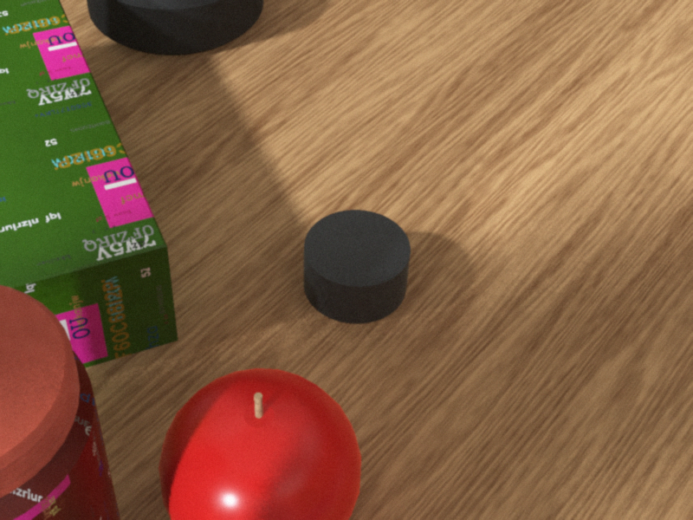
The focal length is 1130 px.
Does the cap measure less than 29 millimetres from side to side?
No
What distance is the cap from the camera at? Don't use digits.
Four hundred fifty-eight millimetres
